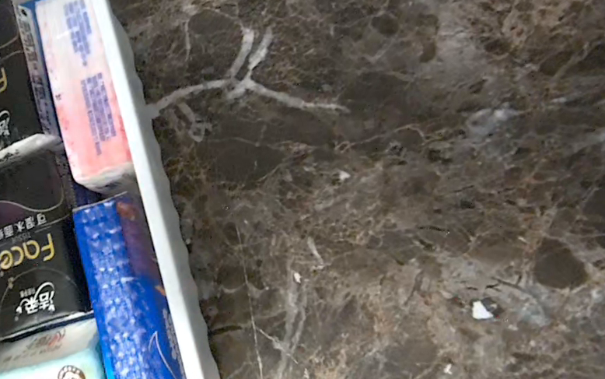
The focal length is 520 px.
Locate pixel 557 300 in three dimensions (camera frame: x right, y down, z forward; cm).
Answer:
(8.7, 3.7, 23.3)

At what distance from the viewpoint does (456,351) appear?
0.23 meters

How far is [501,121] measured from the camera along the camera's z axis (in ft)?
0.79

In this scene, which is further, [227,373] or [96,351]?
[227,373]

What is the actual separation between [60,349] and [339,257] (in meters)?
0.12

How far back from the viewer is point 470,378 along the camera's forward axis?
231 millimetres

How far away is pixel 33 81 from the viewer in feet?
0.65

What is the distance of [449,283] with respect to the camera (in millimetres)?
235

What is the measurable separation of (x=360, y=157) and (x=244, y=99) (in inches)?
2.18

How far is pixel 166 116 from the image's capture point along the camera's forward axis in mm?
247

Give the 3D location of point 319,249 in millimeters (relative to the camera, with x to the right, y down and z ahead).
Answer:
(4, 24, 238)

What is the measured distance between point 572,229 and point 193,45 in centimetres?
16.5

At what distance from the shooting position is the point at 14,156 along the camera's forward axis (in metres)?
0.20

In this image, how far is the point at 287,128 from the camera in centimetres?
24.4

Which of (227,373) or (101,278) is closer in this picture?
(101,278)

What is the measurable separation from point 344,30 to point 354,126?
40mm

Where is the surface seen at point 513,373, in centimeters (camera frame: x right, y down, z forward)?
(7.2, 6.3, 23.1)

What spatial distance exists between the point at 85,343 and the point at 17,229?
0.05m

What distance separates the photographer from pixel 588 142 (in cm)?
23.7

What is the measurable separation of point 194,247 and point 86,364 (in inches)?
2.92
